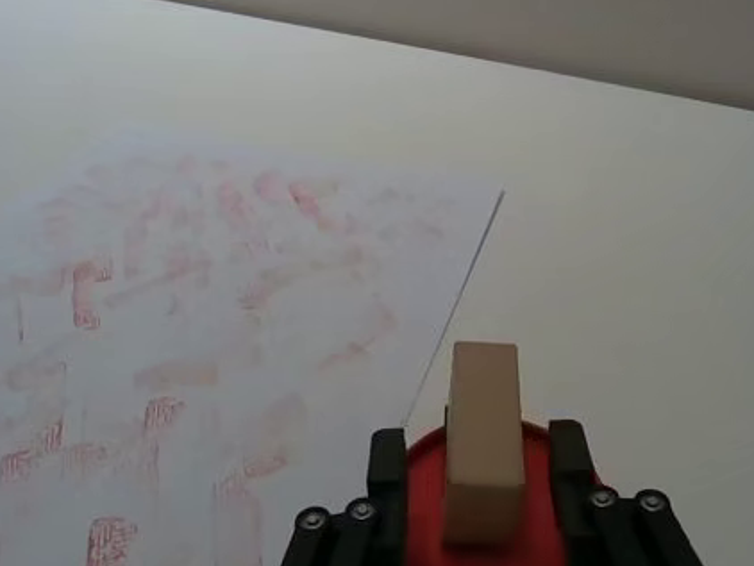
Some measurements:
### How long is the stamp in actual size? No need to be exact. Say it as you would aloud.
five centimetres

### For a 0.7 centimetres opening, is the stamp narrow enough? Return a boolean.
false

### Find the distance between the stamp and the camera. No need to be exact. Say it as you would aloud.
sixteen centimetres

